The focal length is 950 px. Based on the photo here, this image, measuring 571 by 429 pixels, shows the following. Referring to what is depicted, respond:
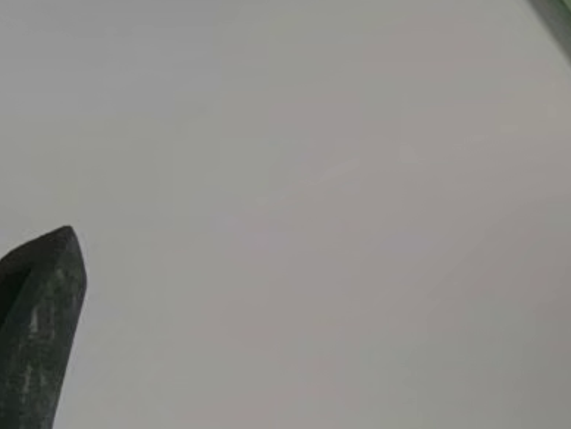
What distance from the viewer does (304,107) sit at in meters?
0.342

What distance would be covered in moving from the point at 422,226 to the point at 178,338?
0.275ft

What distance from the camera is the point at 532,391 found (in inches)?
10.04

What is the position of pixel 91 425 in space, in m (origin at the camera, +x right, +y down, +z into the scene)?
(-0.053, 0.059, 0.263)

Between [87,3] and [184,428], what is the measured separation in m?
0.204

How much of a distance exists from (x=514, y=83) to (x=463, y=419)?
14.0 cm

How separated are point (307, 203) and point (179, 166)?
0.156 feet

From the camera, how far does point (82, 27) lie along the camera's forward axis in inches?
15.16

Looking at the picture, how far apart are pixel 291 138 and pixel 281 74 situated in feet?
0.116

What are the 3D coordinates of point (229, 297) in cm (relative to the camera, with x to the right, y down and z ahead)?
(-1.6, 2.6, 28.8)

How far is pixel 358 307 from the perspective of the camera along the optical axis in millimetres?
281

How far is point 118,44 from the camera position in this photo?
14.75 inches

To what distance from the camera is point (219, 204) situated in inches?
12.35

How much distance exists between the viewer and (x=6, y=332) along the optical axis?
0.100 meters

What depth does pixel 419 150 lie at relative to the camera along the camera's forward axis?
32.2cm

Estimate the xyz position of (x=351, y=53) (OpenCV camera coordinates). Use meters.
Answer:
(0.026, -0.059, 0.360)

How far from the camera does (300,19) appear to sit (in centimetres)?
37.6

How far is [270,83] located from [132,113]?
51 mm
